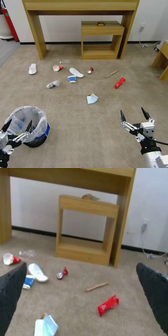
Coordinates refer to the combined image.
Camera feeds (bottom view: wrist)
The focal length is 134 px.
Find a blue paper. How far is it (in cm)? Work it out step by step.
Pixel: (44, 328)
Endpoints: (34, 327), (57, 329)
Size in pixels = √((57 − 34)² + (329 − 327)²) = 23 px
Physical size ≈ 11.5 cm
Distance from the camera = focal length × physical size ÷ size in pixels = 134 × 11.5 ÷ 23 = 67.0 cm
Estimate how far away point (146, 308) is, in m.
0.978
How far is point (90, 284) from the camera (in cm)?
112.6
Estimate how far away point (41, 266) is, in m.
1.260
